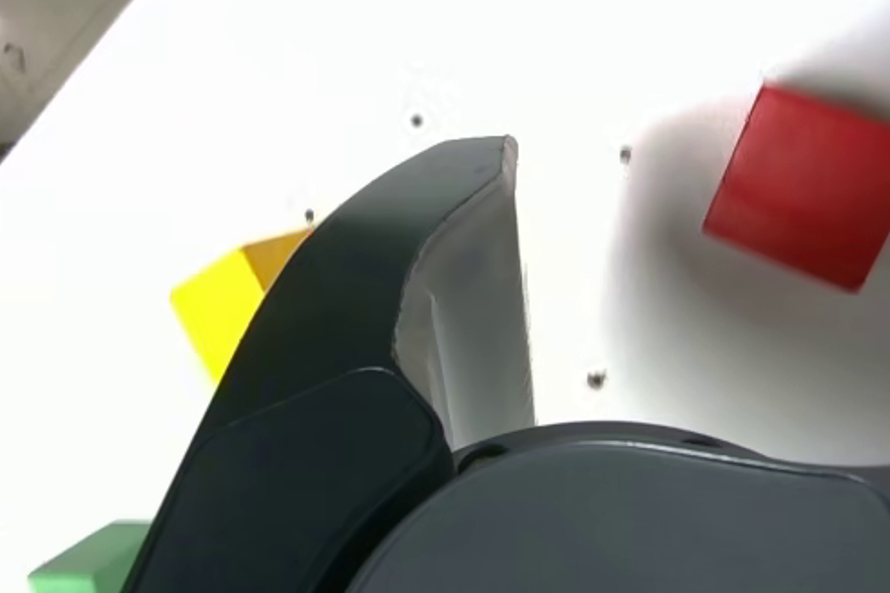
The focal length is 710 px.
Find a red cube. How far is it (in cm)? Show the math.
Pixel: (814, 185)
Endpoints: (783, 265), (849, 108)
Size in pixels = √((849 − 783)² + (265 − 108)²) = 170 px
Real size ≈ 4.2 cm
Depth = focal length × real size ÷ size in pixels = 710 × 4.2 ÷ 170 = 17.5 cm
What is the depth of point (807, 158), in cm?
17.7
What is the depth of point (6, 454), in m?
0.35
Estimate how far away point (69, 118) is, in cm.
30.5
